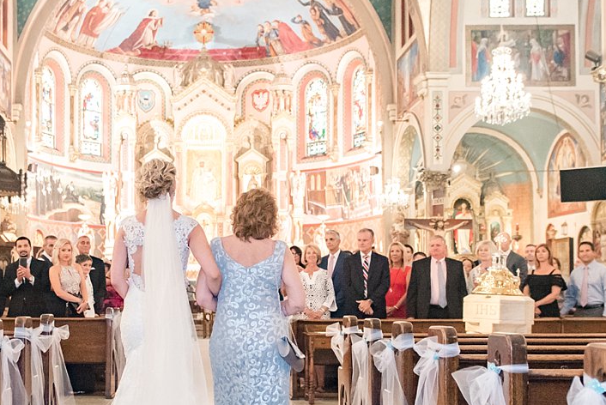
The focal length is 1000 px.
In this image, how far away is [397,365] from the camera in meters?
5.00

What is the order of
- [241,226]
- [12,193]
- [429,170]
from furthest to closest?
1. [429,170]
2. [12,193]
3. [241,226]

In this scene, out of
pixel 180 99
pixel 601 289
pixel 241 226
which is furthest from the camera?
pixel 180 99

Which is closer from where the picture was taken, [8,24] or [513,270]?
[513,270]

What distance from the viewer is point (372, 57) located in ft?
86.3

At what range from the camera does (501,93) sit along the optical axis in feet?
47.1

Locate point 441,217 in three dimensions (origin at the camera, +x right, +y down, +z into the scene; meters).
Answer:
(2.38, 0.27, 17.57)

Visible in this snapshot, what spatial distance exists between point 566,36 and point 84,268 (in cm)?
1098

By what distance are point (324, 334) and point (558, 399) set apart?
6419 mm

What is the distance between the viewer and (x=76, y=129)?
92.8 feet

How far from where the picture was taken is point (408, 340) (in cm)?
483

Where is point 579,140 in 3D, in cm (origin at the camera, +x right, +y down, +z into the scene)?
(493, -110, 1843)

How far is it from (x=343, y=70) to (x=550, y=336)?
2260 centimetres

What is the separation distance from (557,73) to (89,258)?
33.6 feet

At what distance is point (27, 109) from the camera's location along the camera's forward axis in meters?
23.1

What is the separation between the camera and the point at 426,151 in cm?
1832

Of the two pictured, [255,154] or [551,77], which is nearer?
[551,77]

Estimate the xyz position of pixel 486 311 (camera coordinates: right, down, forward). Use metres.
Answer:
(1.35, 0.81, 7.50)

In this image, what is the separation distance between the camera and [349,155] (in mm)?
27745

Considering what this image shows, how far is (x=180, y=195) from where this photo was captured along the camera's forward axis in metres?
30.4

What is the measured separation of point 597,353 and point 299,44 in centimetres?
2716

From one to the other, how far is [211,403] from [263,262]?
483 cm

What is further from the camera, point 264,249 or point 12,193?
point 12,193
